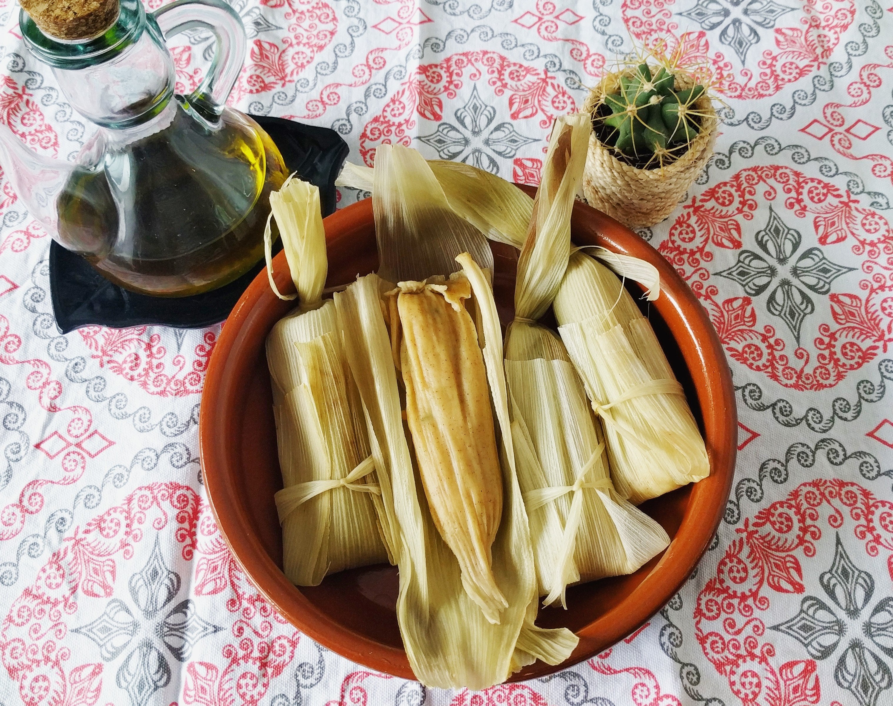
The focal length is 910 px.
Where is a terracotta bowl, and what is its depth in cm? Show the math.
Pixel: (373, 591)
Endpoints: (203, 466), (735, 448)
Apparent size = sqrt((735 - 203)**2 + (466 - 448)**2) = 532 px
Real size ~ 23.6 cm
Distance = focal length * real size / apparent size = 910 * 23.6 / 532 = 40.4 cm
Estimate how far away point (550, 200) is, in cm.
41.2
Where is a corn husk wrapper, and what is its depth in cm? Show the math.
Pixel: (406, 505)
Endpoints: (379, 148), (482, 684)
Apparent size = sqrt((482 - 379)**2 + (684 - 148)**2) = 546 px
Real size ~ 24.3 cm
Distance = focal length * real size / apparent size = 910 * 24.3 / 546 = 40.5 cm
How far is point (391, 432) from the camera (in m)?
0.414
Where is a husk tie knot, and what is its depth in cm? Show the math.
Pixel: (322, 486)
Endpoints: (276, 504), (374, 469)
Apparent size = sqrt((374 - 276)**2 + (504 - 469)**2) = 104 px
Real size ~ 4.7 cm
Distance = focal length * real size / apparent size = 910 * 4.7 / 104 = 41.1 cm
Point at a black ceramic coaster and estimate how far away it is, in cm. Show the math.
Pixel: (203, 308)
Endpoints: (63, 332), (347, 147)
Apparent size = sqrt((347 - 63)**2 + (332 - 147)**2) = 339 px
Real size ~ 17.9 cm
Distance = focal length * real size / apparent size = 910 * 17.9 / 339 = 48.1 cm
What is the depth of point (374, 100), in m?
0.547
